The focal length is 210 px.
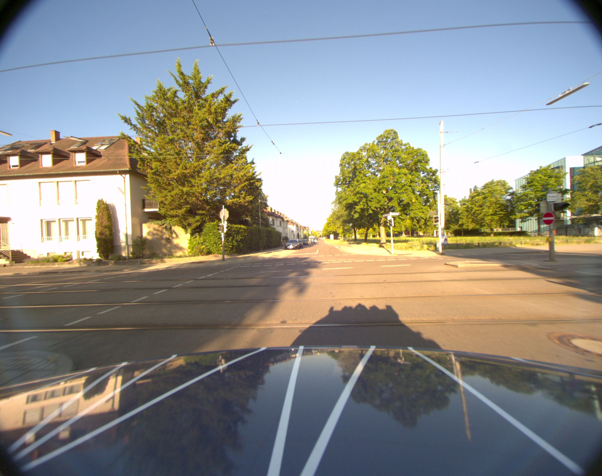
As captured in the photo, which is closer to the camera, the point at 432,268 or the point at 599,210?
the point at 432,268

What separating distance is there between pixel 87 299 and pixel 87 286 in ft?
9.37

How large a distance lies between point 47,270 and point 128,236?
16.5 ft

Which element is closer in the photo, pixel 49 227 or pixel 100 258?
pixel 100 258

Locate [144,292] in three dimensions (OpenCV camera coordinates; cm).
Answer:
(-526, 175, 707)

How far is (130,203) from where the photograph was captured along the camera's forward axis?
57.5 ft

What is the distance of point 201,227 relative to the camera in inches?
753

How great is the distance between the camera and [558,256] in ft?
43.7

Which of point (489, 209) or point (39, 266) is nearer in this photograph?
point (39, 266)

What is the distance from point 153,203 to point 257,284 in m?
16.5

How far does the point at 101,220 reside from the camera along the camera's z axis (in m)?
16.6

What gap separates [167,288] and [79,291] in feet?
10.6

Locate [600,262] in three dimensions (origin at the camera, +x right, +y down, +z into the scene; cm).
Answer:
(1333, 101, 946)

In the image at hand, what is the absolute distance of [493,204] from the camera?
131 feet

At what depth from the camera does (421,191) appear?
75.8ft

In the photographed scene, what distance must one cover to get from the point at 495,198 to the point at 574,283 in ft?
135

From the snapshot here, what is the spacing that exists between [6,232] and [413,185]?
1433 inches

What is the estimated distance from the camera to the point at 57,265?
15.7m

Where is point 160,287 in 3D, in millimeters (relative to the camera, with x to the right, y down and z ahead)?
(-5245, 1736, 7841)

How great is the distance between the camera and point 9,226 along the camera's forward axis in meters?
17.9

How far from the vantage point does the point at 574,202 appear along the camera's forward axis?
2388 centimetres

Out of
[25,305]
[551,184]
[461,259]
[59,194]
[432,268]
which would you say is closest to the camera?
[25,305]

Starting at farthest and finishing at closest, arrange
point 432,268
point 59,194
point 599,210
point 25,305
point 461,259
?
point 599,210 > point 59,194 > point 461,259 > point 432,268 > point 25,305
